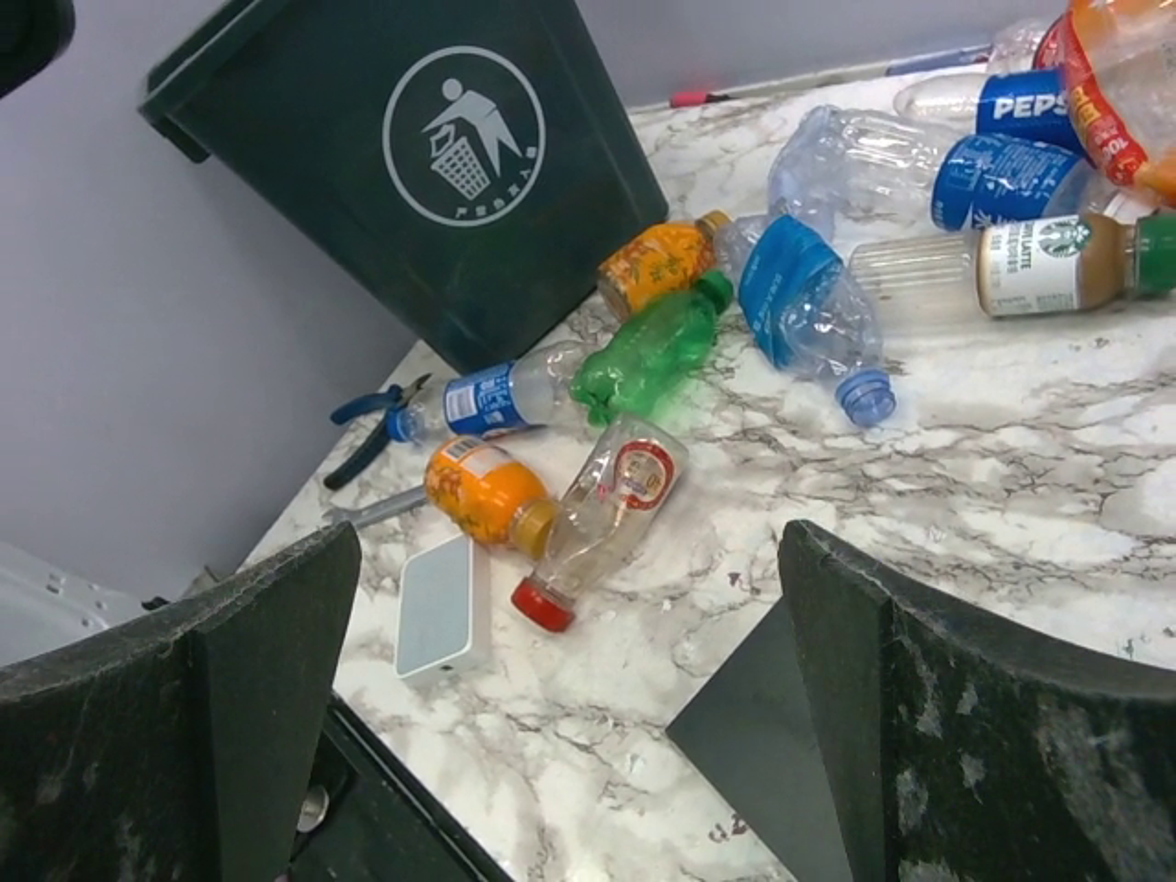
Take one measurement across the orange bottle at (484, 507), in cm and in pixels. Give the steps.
Physical span ≈ 6.3 cm
Opposite edges: (467, 532), (517, 462)
Span in the image = √((517 − 467)² + (532 − 462)²) = 86 px
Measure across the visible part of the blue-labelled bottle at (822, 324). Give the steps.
Physical span ≈ 7.6 cm
Opposite edges: (773, 360), (864, 295)
Span in the image = √((864 − 773)² + (360 − 295)²) = 112 px
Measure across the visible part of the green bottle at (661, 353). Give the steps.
Physical span ≈ 5.7 cm
Opposite edges: (630, 320), (683, 376)
Span in the image = √((683 − 630)² + (376 − 320)²) = 77 px
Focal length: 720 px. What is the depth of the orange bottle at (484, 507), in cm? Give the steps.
Depth = focal length × physical span / span in the image = 720 × 6.3 / 86 = 52.7 cm
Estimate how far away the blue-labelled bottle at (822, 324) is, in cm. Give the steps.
Depth = focal length × physical span / span in the image = 720 × 7.6 / 112 = 48.9 cm
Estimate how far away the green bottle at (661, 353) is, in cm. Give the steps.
Depth = focal length × physical span / span in the image = 720 × 5.7 / 77 = 53.3 cm
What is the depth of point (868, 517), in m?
0.41
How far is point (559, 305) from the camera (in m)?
0.68
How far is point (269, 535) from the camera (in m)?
0.75
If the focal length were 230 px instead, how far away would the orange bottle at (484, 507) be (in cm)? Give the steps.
Depth = focal length × physical span / span in the image = 230 × 6.3 / 86 = 16.8 cm
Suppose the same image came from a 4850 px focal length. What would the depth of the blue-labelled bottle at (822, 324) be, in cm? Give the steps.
Depth = focal length × physical span / span in the image = 4850 × 7.6 / 112 = 329.1 cm
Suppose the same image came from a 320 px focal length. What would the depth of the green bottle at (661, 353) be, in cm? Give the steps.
Depth = focal length × physical span / span in the image = 320 × 5.7 / 77 = 23.7 cm
